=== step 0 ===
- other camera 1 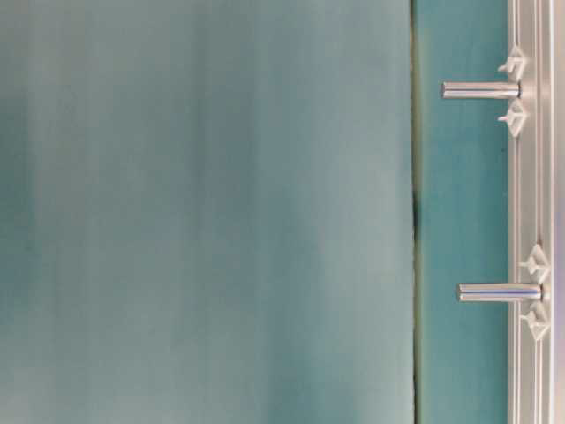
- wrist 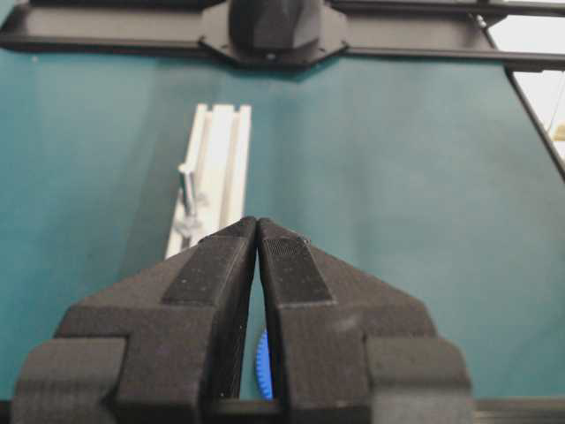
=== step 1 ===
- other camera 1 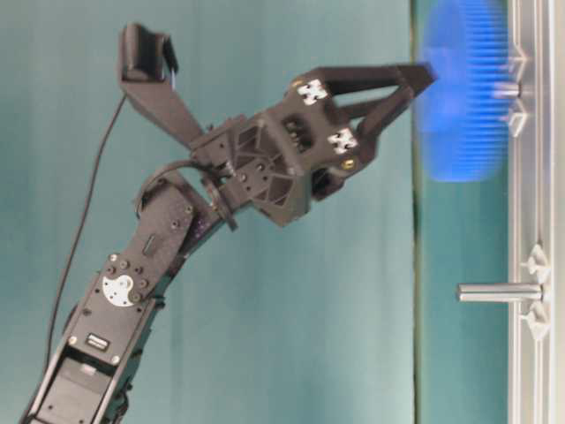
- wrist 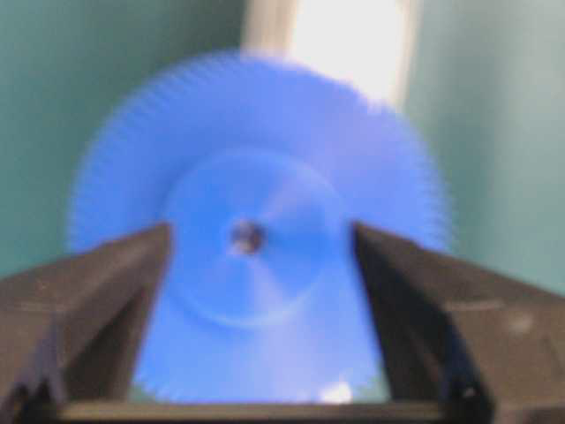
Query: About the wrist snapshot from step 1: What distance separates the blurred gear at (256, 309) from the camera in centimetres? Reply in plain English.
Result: It's about 18.1 cm away.
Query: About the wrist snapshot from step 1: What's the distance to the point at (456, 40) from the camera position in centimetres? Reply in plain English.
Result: It's roughly 24.8 cm from the lens.
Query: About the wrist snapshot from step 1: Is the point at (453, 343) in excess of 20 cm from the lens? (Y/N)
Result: N
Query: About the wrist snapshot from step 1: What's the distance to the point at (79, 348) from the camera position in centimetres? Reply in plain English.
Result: Roughly 10.1 cm.
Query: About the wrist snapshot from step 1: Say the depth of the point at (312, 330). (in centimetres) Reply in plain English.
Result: Depth: 18.5 cm.
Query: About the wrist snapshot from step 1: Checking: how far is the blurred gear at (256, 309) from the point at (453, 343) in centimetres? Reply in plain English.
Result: Close to 9.3 cm.
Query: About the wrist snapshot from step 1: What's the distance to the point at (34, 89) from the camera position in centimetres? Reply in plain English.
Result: Roughly 24.3 cm.
